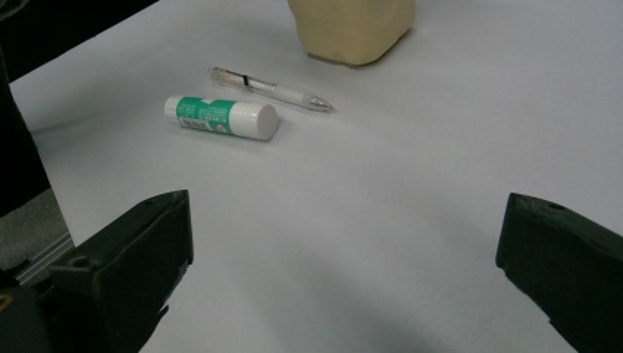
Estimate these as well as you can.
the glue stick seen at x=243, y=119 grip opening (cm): 2
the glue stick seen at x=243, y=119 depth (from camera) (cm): 23
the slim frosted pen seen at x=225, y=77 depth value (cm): 29
